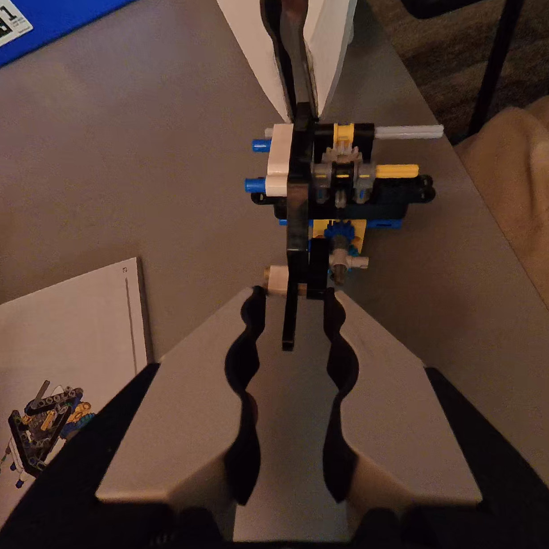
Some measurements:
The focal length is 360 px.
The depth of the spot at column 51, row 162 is 28.6 cm.
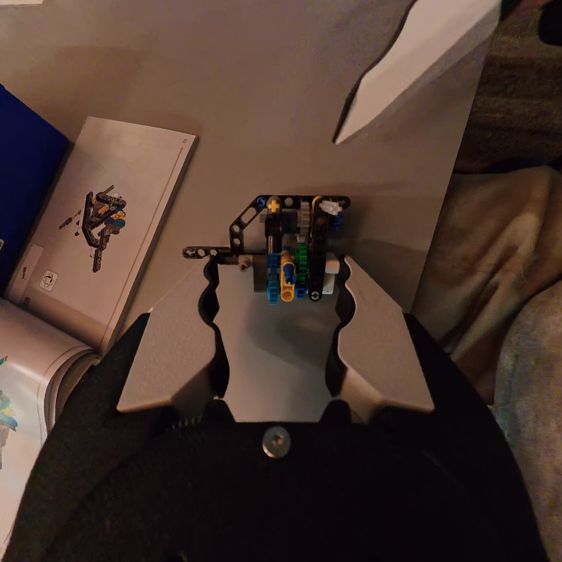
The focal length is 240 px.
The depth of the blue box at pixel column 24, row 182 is 20.8 cm.
